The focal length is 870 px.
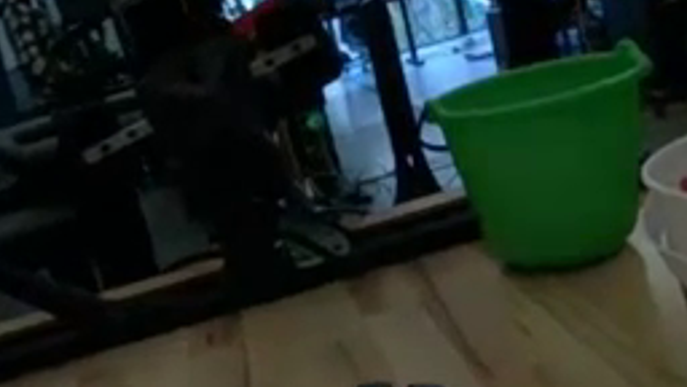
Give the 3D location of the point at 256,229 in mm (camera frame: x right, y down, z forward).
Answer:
(-75, 32, 744)

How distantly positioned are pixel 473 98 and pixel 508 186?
123 millimetres

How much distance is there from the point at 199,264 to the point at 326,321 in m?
0.223

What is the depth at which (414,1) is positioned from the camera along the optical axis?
5.286 metres

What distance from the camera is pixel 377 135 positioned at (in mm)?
4551

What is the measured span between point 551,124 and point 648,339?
16.0 cm

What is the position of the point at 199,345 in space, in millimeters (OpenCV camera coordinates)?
(-115, 121, 684)

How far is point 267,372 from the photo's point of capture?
1.989 feet

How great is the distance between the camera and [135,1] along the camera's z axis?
57.6 cm

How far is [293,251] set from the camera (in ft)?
2.525

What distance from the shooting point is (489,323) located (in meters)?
0.587

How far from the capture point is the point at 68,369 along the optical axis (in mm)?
707

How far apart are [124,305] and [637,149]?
444mm

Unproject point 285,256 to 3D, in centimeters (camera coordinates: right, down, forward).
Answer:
(-5.1, 5.6, 75.5)

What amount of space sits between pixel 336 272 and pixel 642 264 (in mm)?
257

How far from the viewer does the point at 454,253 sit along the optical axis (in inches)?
29.28

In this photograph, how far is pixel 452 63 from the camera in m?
5.328

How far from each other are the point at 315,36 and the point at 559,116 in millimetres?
171
